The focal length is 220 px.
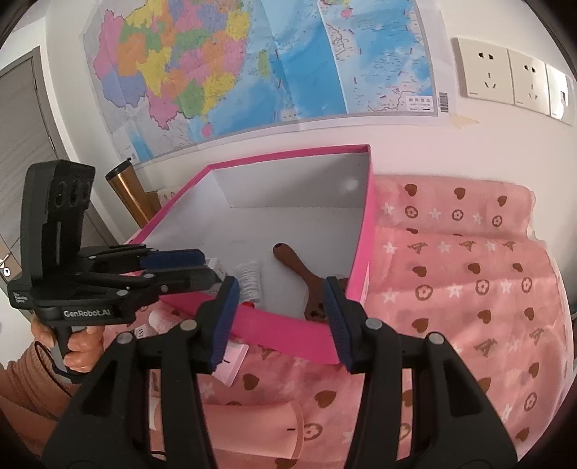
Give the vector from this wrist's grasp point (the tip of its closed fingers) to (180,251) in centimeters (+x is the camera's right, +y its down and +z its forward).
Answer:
(-8.9, -1.4, 5.3)

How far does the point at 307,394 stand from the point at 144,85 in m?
0.65

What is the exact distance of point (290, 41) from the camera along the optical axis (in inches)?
9.13

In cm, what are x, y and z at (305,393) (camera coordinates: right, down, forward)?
(2.3, 15.3, 16.1)

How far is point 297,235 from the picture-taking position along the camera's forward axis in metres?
0.33

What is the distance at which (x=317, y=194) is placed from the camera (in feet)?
1.15

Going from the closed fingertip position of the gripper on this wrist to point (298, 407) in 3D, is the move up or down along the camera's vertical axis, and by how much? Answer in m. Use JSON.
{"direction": "down", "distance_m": 0.127}

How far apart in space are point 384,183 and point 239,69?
289 mm

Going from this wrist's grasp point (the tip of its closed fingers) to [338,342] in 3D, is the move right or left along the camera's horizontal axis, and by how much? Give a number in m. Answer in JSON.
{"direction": "right", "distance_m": 0.023}

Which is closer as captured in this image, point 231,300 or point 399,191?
point 231,300

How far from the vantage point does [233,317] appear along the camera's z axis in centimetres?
9.7

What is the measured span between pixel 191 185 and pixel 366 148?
0.946ft

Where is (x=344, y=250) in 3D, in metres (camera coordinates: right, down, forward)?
(0.084, 0.031, 0.282)

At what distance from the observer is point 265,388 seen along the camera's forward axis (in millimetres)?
175

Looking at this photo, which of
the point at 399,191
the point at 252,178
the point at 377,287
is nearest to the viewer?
the point at 377,287

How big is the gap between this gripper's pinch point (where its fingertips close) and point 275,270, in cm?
16.4

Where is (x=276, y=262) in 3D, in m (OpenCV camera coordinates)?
(-0.005, 0.049, 0.303)

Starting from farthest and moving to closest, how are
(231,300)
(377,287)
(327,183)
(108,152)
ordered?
(108,152), (327,183), (377,287), (231,300)

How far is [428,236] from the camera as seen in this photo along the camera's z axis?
259mm

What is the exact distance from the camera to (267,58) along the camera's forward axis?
263 mm

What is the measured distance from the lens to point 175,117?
1.353 ft

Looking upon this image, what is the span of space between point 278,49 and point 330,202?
0.834 ft

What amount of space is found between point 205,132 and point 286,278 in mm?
330

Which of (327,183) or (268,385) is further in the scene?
(327,183)

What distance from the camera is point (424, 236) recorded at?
261 millimetres

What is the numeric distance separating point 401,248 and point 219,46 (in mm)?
421

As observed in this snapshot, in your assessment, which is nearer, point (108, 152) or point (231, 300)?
point (231, 300)
